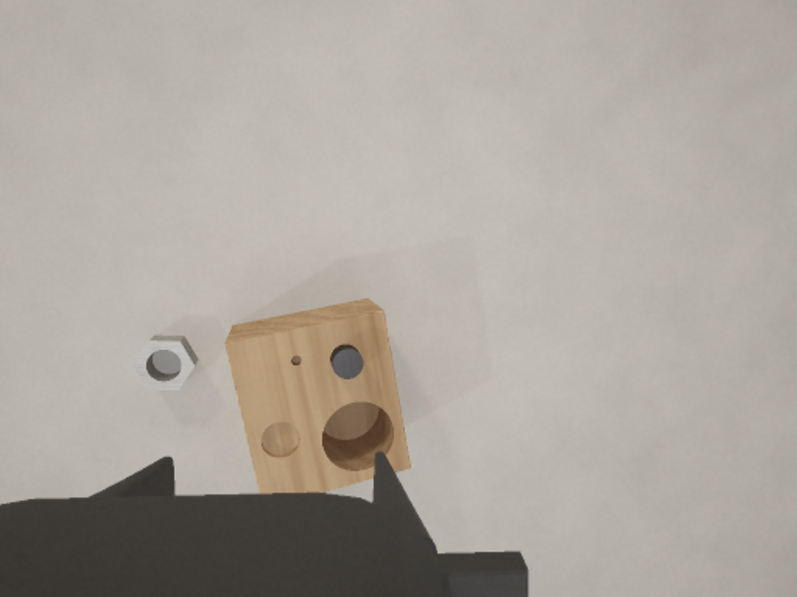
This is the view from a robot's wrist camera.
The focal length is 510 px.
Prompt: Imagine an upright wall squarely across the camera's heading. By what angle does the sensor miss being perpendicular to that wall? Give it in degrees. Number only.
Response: 16

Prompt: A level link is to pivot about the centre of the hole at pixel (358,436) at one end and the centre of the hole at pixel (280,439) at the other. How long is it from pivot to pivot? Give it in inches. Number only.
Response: 1.5

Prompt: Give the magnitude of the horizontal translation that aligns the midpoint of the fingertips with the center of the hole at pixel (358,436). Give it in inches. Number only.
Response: 2.2

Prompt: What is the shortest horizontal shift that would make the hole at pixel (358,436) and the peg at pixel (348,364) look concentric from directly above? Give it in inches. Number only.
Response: 1.6

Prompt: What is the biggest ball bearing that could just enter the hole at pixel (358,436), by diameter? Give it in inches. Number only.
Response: 1.4

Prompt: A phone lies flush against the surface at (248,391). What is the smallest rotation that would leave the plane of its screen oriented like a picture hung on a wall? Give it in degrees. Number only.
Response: 90

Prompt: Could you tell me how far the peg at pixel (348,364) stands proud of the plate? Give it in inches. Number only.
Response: 0.4

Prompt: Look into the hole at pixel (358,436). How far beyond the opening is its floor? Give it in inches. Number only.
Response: 1.5

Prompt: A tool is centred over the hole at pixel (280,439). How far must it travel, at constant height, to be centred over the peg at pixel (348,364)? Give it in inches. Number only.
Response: 2.0

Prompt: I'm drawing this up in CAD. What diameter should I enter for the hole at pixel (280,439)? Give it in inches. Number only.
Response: 0.7

